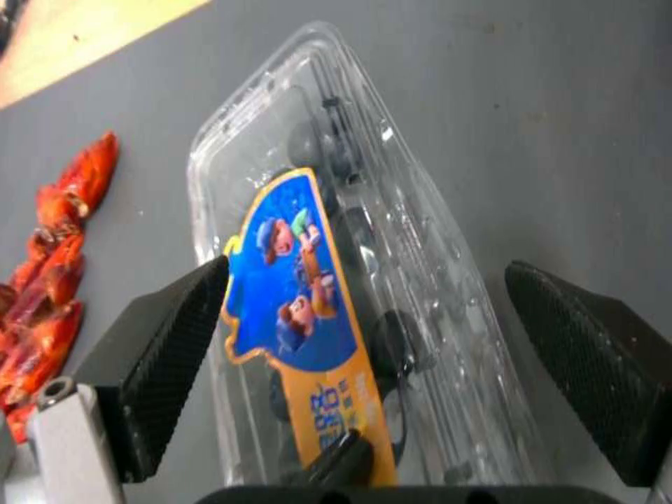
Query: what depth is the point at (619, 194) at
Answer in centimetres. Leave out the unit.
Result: 13.5
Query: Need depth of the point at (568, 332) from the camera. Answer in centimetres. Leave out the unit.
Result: 9.0
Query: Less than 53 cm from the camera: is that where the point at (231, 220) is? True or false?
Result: True.
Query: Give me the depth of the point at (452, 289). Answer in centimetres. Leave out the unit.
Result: 14.9
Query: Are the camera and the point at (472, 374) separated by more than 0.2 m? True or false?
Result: False.
